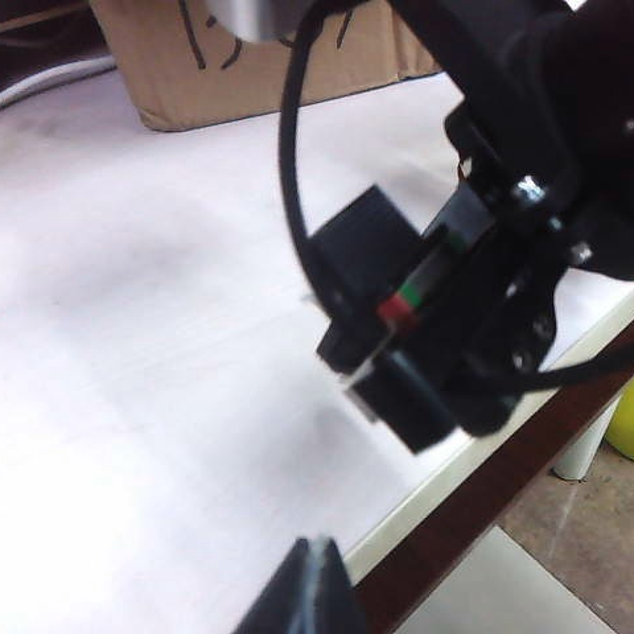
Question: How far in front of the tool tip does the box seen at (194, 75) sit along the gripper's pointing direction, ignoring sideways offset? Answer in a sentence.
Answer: Projected onto the approach axis, the distance from the fingertips to the box seen at (194, 75) comes to 27.0 cm.

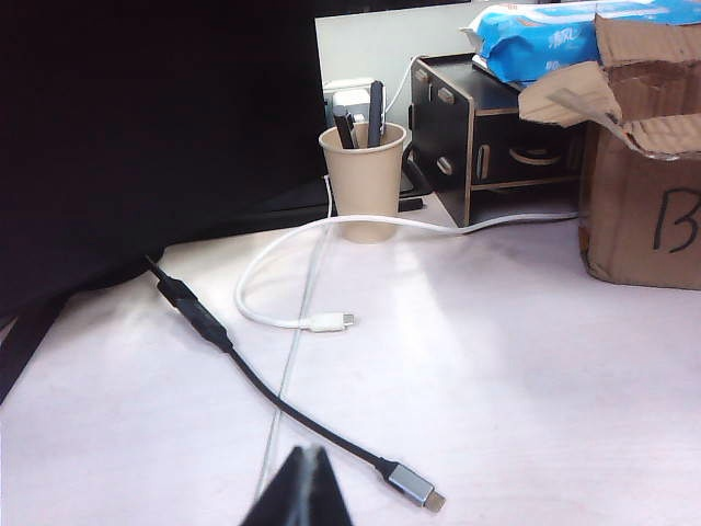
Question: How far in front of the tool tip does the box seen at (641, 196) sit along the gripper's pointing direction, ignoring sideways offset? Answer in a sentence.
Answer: Projected onto the approach axis, the distance from the fingertips to the box seen at (641, 196) comes to 25.0 cm.

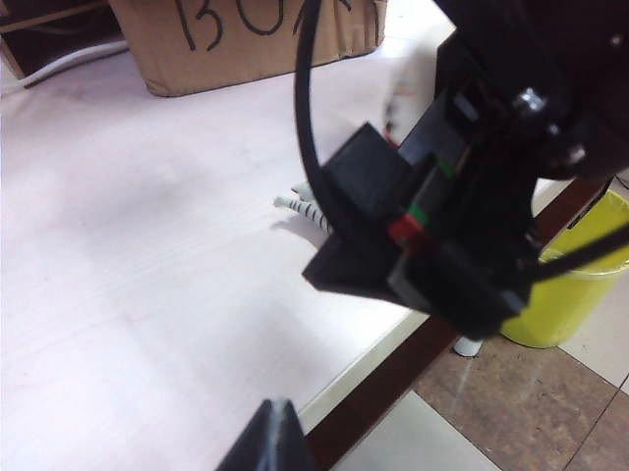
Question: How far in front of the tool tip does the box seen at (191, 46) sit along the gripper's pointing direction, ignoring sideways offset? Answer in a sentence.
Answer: Projected onto the approach axis, the distance from the fingertips to the box seen at (191, 46) comes to 26.9 cm.

